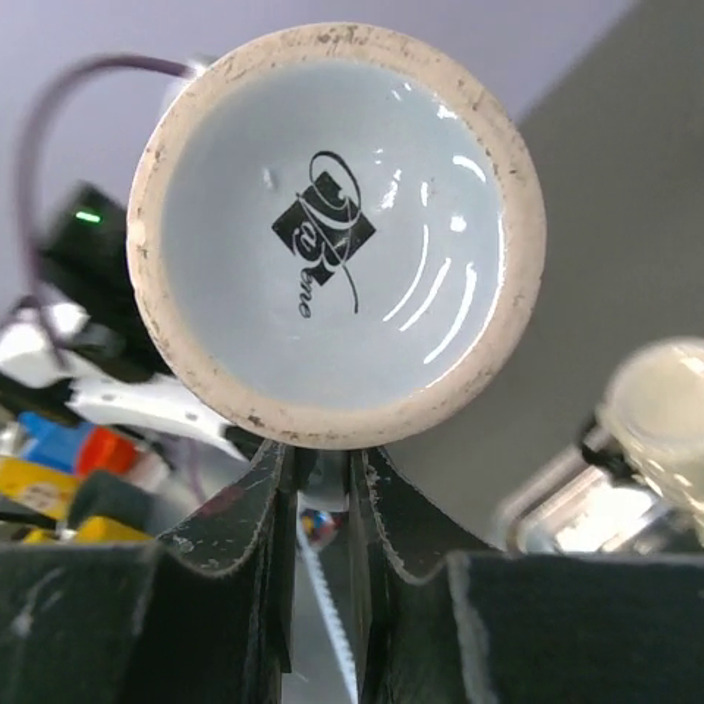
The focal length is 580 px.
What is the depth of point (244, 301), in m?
0.09
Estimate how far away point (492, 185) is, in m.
0.09
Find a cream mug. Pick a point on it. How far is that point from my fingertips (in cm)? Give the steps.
Where the fingertips would meet: pixel (328, 435), depth: about 14.9 cm
Cream mug: pixel (338, 216), depth: about 9.3 cm
Ahead = object depth - fingertip depth = 9.3 - 14.9 = -5.6 cm
Right of the fingertips: about 0.3 cm
Down from the fingertips: about -4.3 cm
Straight-line distance = sqrt(ahead^2 + right^2 + down^2) = sqrt((-5.6)^2 + 0.3^2 + (-4.3)^2) = 7.1 cm
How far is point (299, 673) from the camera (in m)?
0.06
